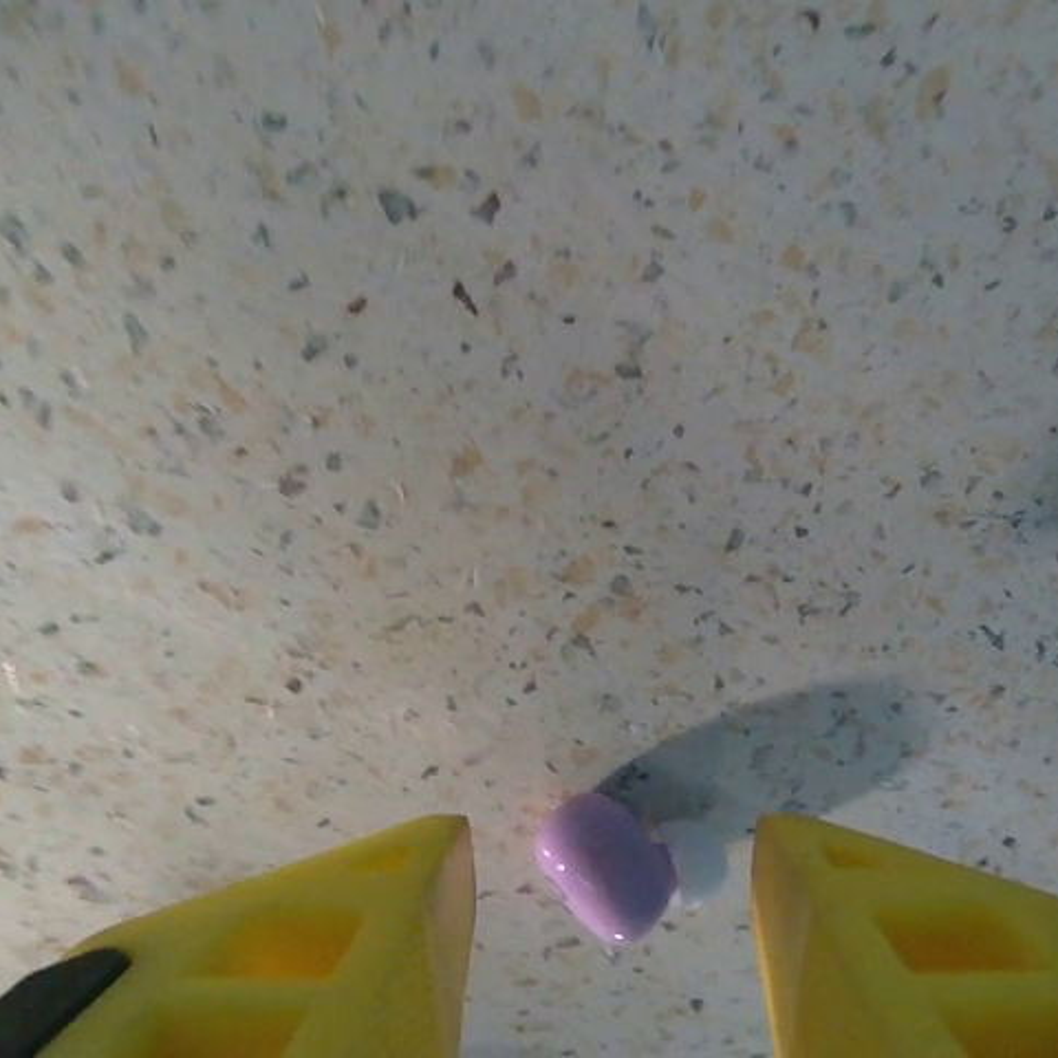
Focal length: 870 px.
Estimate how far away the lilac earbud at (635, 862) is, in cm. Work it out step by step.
Real size ≈ 1.9 cm
Endpoints: (586, 794), (667, 907)
Apparent size = √((667 − 586)² + (907 − 794)²) = 139 px
Depth = focal length × real size / apparent size = 870 × 1.9 / 139 = 11.9 cm
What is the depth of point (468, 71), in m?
0.091
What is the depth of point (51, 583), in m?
0.104
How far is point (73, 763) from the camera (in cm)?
11.3
